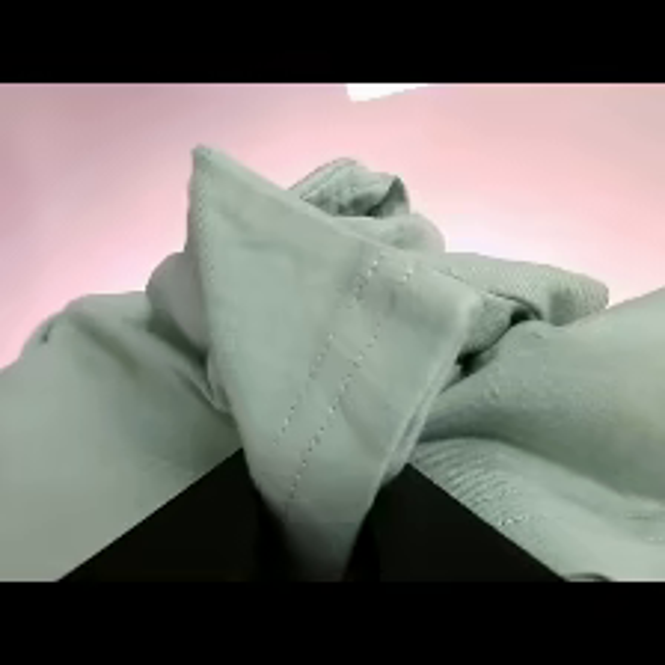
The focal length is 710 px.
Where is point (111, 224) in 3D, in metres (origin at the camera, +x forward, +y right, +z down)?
(0.455, -0.127, -0.077)

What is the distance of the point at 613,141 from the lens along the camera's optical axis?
43.3 centimetres

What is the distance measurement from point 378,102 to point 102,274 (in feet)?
0.69

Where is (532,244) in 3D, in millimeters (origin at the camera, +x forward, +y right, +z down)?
(414, 129, -58)

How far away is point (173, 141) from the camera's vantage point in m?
0.47

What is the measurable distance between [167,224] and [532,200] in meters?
0.22

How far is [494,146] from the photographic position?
44.2 centimetres

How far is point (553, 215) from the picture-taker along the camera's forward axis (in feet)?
1.38

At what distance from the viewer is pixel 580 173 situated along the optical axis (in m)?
0.43

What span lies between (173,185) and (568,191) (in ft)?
0.80

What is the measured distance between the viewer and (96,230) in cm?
45.4

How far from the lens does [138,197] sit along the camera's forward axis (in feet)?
1.51

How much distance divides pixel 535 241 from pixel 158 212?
0.23 m

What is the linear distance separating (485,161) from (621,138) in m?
0.08

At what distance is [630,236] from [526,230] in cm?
5.8

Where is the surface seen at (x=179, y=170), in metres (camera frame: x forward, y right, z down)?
(0.464, -0.085, -0.113)

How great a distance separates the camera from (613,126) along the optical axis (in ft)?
1.43

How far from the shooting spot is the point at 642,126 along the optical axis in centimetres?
43.4
